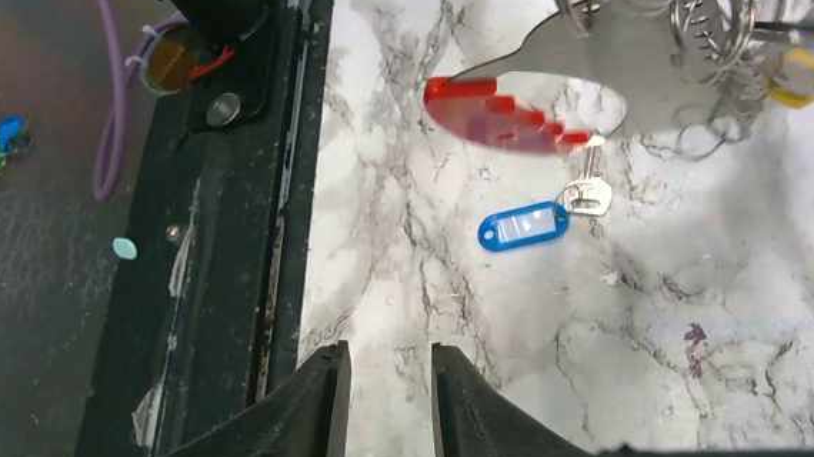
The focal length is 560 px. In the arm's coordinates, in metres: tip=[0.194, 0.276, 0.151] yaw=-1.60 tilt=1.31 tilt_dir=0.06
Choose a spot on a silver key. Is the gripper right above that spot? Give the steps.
Silver key: pixel (584, 196)
Spot straight below the gripper: (491, 439)
Offset right in the image ≈ 0.059 m
Offset up in the image ≈ 0.122 m
Image right, in the arm's axes = (cos(yaw), sin(yaw)) = (cos(-1.60), sin(-1.60)) = (-0.029, -1.000)
Image up, in the arm's axes = (-sin(yaw), cos(yaw)) = (1.000, -0.029)
Move = offset right * image right + offset up * image up = 0.059 * (-0.029, -1.000) + 0.122 * (1.000, -0.029) = (0.120, -0.063) m
Target = tip + move = (0.194, 0.276) + (0.120, -0.063) = (0.314, 0.213) m
Length of the move = sqrt(0.120^2 + (-0.063)^2) = 0.136 m
Lined up (within 0.02 m)? 0.136 >= 0.02, so no
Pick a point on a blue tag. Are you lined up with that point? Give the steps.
Blue tag: pixel (534, 224)
Spot straight below the gripper: (491, 439)
Offset right in the image ≈ 0.032 m
Offset up in the image ≈ 0.110 m
Image right, in the arm's axes = (cos(yaw), sin(yaw)) = (cos(-1.60), sin(-1.60)) = (-0.029, -1.000)
Image up, in the arm's axes = (-sin(yaw), cos(yaw)) = (1.000, -0.029)
Move = offset right * image right + offset up * image up = 0.032 * (-0.029, -1.000) + 0.110 * (1.000, -0.029) = (0.109, -0.035) m
Target = tip + move = (0.194, 0.276) + (0.109, -0.035) = (0.303, 0.241) m
Length of the move = sqrt(0.109^2 + (-0.035)^2) = 0.114 m
Lined up (within 0.02 m)? 0.114 >= 0.02, so no
